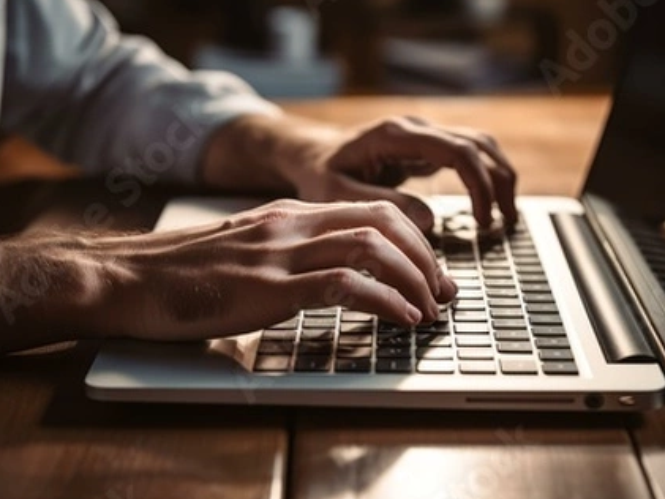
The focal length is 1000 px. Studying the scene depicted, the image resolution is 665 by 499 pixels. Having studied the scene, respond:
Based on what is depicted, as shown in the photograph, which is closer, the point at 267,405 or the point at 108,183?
the point at 267,405

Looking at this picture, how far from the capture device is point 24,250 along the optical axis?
0.70 m

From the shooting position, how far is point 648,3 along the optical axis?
0.88m

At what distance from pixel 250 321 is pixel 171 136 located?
1.59ft

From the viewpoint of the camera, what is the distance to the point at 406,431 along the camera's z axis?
1.91ft

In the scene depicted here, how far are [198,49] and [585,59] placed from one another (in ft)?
3.90

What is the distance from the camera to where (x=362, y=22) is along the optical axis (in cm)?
310

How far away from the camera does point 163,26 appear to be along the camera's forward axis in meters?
3.09

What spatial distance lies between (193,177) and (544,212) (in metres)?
0.36

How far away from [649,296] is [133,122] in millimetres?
630

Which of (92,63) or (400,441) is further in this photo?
(92,63)

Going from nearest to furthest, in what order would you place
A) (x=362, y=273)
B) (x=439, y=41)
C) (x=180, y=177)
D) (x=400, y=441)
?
(x=400, y=441)
(x=362, y=273)
(x=180, y=177)
(x=439, y=41)

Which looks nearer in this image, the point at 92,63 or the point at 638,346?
the point at 638,346

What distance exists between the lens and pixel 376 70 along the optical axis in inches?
122

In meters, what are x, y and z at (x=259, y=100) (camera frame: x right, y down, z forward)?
(-0.08, -0.17, 1.13)

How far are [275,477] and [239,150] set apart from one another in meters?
0.54

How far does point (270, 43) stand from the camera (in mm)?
2656

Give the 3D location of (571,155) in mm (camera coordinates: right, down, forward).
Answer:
(272, -107, 1129)

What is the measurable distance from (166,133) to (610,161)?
1.55ft

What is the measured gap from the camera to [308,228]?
70 cm

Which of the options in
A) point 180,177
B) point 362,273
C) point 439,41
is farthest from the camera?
point 439,41

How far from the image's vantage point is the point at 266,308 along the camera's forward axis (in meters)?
0.63

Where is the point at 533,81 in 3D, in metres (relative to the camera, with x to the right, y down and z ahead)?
(0.55, -0.46, 2.71)
